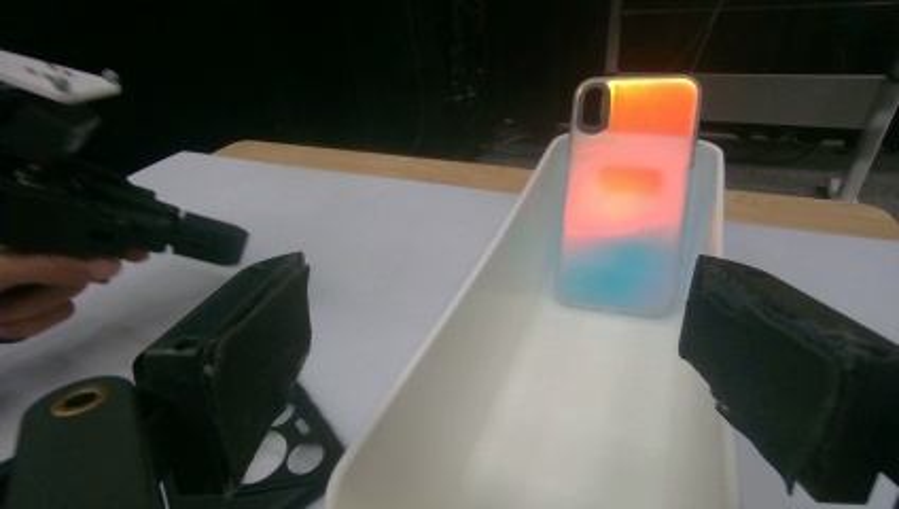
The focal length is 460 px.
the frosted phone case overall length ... 144 mm
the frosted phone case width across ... 70 mm
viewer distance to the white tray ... 244 mm
